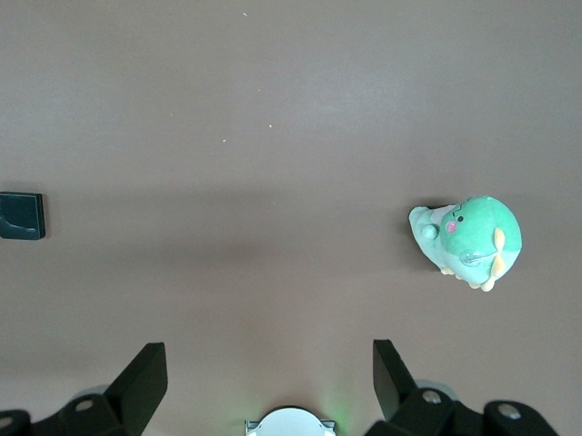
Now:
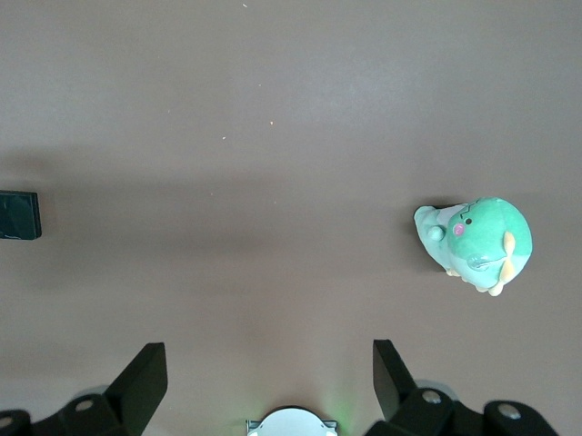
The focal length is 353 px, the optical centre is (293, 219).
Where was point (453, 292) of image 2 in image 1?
[448, 292]
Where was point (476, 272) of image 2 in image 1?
[469, 267]
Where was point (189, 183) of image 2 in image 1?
[190, 185]
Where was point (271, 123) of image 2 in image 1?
[270, 126]
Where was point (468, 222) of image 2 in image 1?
[460, 219]
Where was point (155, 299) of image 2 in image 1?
[156, 299]
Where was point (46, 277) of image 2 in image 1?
[49, 277]
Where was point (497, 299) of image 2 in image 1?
[490, 295]
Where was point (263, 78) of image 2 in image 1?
[262, 83]
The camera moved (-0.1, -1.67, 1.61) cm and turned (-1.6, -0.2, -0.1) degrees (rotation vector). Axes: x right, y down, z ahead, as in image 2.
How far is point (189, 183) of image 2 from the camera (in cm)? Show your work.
Match in image 1: (190, 185)
Lens distortion: small
Corrected for the turn = (190, 185) rotated by (1.6, 0.2, 0.1) degrees = (191, 175)
Disparity in y = 175 - 183 = -8 px, too small to triangulate
Estimated depth ≈ 60.7 cm
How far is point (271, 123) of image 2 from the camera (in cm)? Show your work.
Match in image 1: (270, 126)
Lens distortion: small
Corrected for the turn = (270, 126) rotated by (1.6, 0.2, 0.1) degrees = (271, 115)
Disparity in y = 115 - 123 = -8 px, too small to triangulate
Estimated depth ≈ 58.1 cm
